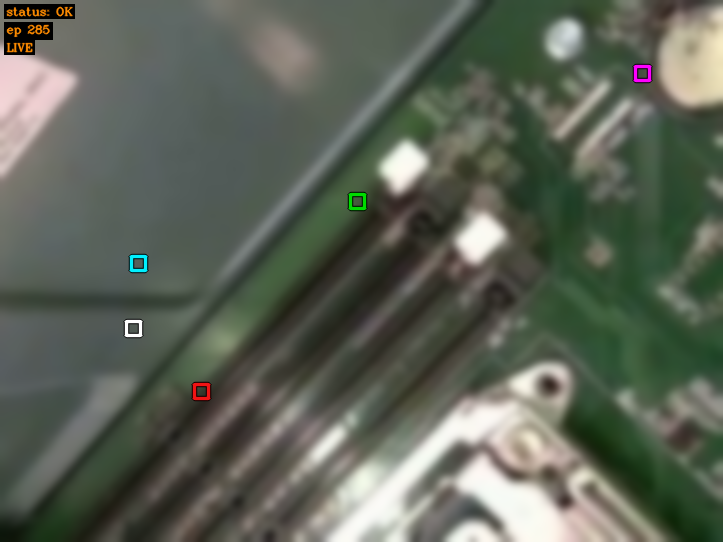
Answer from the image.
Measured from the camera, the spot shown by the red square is 0.212 m away.
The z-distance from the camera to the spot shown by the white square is 0.189 m.
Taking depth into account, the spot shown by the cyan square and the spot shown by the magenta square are 0.105 m apart.
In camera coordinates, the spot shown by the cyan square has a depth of 0.167 m.
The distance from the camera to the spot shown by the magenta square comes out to 0.195 m.
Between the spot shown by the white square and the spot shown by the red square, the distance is 0.029 m.
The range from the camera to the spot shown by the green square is 0.205 m.
